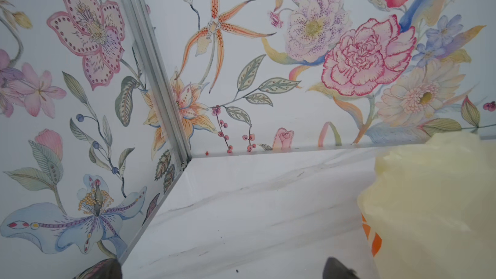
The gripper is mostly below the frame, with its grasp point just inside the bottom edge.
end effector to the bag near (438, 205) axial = 4.8 centimeters
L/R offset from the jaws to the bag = Right by 14.8 centimeters
